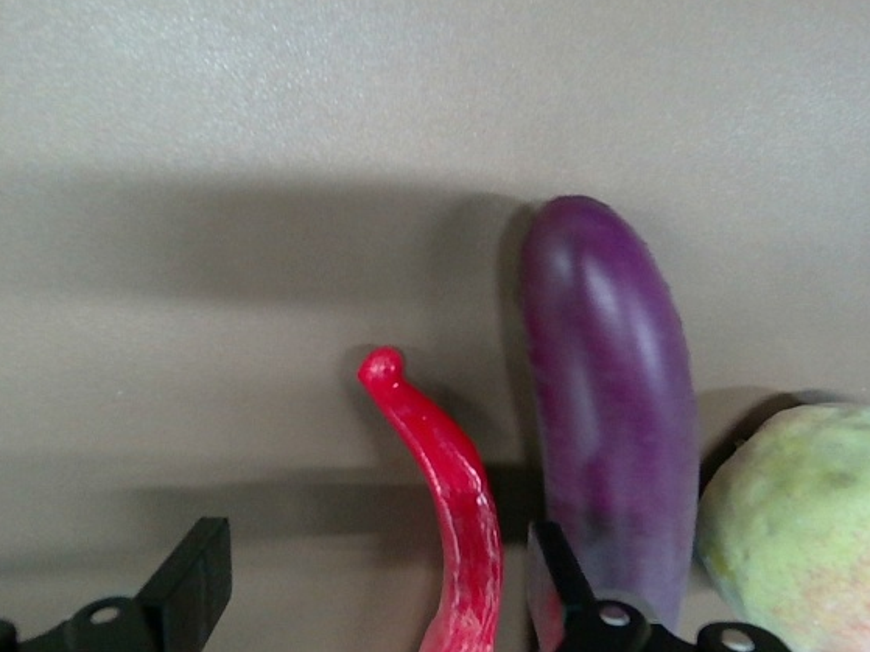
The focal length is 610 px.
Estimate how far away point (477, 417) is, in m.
0.177
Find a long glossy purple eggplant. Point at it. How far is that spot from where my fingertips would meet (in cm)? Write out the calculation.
Where the fingertips would meet: at (379, 541), depth ≈ 16.4 cm
Long glossy purple eggplant: at (607, 349), depth ≈ 14.0 cm
Forward = object depth - fingertip depth = 14.0 - 16.4 = -2.4 cm
Right of the fingertips ≈ 5.4 cm
Down from the fingertips ≈ -5.4 cm
Straight-line distance = sqrt(forward^2 + right^2 + down^2) = sqrt((-2.4)^2 + 5.4^2 + (-5.4)^2) = 8.0 cm
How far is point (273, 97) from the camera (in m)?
0.143
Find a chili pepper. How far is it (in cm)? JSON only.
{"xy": [459, 641], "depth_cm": 17.1}
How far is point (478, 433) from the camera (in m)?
0.178
